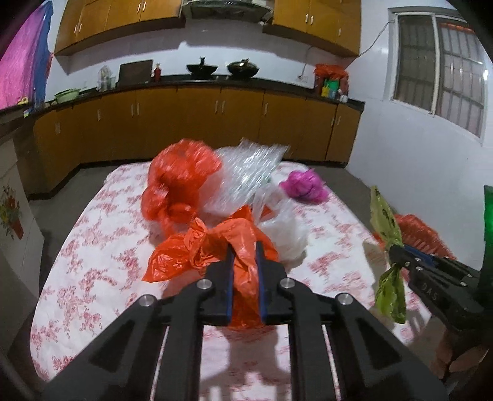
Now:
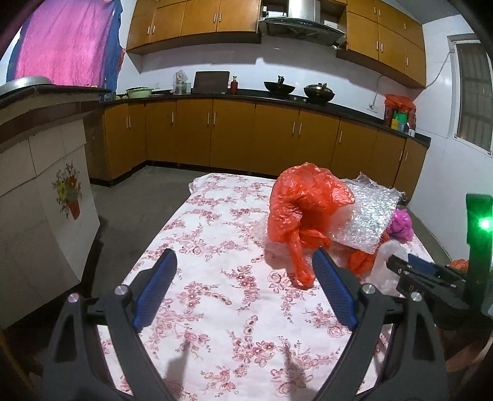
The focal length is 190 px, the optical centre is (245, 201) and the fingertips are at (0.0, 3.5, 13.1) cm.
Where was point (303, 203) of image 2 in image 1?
[165, 180]
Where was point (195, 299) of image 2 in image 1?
[90, 284]
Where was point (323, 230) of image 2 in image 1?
[194, 203]
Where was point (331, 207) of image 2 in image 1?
[196, 179]
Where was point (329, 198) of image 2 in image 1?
[194, 169]
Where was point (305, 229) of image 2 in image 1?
[175, 204]
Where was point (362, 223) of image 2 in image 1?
[231, 189]
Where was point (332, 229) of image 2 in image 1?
[204, 200]
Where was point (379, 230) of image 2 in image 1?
[249, 193]
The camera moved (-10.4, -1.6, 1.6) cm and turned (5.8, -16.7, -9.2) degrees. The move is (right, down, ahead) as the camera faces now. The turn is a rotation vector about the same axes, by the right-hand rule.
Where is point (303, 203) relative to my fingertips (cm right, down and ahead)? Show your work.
Same point in image 1: (165, 180)
Lens distortion: too large to triangulate
Estimated depth: about 23.8 cm
Right of the camera: about 7.5 cm
Down from the camera: about 0.3 cm
From the fingertips = (right, down, depth) - fingertips = (7.5, 0.3, 23.8) - (0.0, 3.5, 13.1) = (7.5, -3.2, 10.7) cm
Between the fingers? no
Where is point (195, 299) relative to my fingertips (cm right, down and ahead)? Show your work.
Same point in image 1: (90, 284)
Lens distortion: too large to triangulate
Estimated depth: about 19.1 cm
Right of the camera: about -5.7 cm
Down from the camera: about 11.2 cm
From the fingertips = (right, down, depth) - fingertips = (-5.7, 11.2, 19.1) - (0.0, 3.5, 13.1) = (-5.7, 7.7, 6.0) cm
Between the fingers? no
